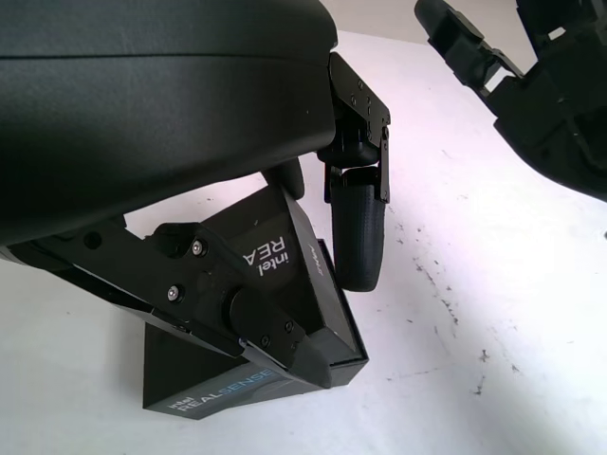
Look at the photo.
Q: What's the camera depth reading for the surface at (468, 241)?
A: Roughly 0.317 metres
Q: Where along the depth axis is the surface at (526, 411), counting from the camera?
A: Roughly 0.251 metres
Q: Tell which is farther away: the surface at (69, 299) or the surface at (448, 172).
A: The surface at (448, 172)
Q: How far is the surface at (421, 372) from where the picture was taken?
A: Roughly 0.243 metres
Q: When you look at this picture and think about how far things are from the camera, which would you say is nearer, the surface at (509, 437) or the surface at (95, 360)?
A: The surface at (95, 360)
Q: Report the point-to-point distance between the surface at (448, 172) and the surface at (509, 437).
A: Roughly 0.222 metres
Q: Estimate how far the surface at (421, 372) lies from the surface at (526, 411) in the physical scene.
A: Roughly 0.081 metres
